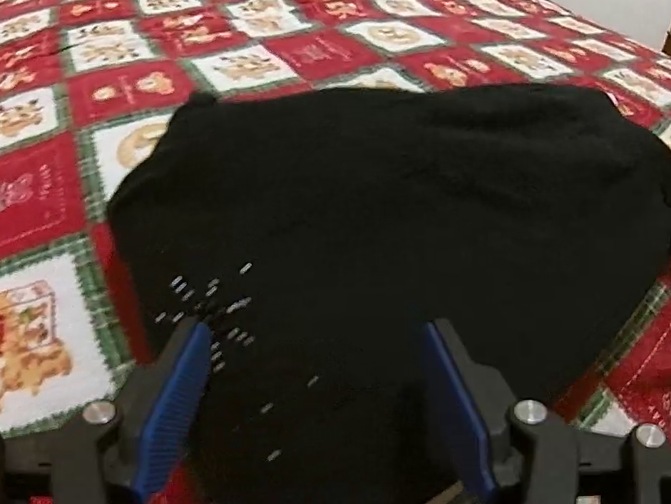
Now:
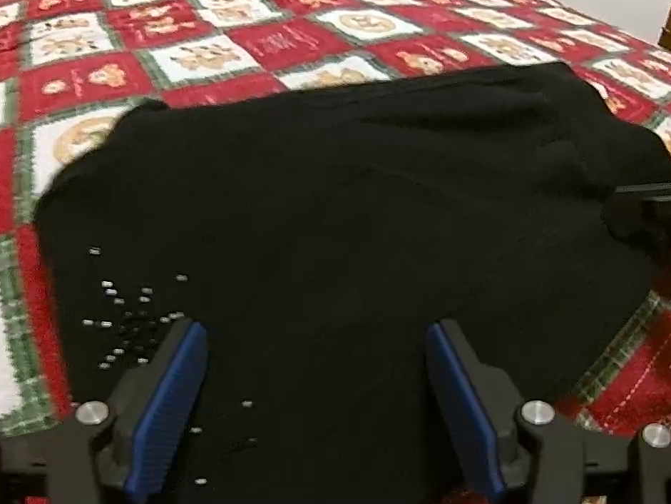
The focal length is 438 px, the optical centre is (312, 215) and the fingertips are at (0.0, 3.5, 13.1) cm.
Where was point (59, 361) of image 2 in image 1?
[148, 347]
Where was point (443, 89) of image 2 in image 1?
[474, 93]
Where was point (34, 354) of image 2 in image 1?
[122, 342]
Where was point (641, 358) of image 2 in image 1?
[649, 338]
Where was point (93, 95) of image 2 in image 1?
[146, 102]
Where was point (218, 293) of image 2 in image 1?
[278, 283]
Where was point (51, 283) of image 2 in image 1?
[130, 278]
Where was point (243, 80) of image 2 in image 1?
[285, 90]
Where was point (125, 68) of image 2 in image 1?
[171, 76]
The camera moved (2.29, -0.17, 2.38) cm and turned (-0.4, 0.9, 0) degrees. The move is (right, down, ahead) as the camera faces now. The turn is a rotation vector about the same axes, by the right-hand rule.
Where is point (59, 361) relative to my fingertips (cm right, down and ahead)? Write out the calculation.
Same point in image 1: (148, 347)
Lens distortion: too large to triangulate
Depth by eye ≈ 12.3 cm
Right of the camera ≈ -8.5 cm
Down from the camera ≈ 4.9 cm
From the fingertips = (right, down, depth) − fingertips = (-8.5, 4.9, 12.3) − (0.0, 3.5, 13.1) = (-8.5, 1.4, -0.8) cm
If I closed now, would that point be between the fingertips? no
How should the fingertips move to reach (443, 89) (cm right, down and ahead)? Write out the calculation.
Same point in image 1: (474, 93)
Lens distortion: too large to triangulate
Depth by eye ≈ 21.9 cm
Right of the camera ≈ 7.0 cm
Down from the camera ≈ -6.7 cm
From the fingertips = (right, down, depth) − fingertips = (7.0, -6.7, 21.9) − (0.0, 3.5, 13.1) = (7.0, -10.2, 8.8) cm
If I closed now, would that point be between the fingertips? no
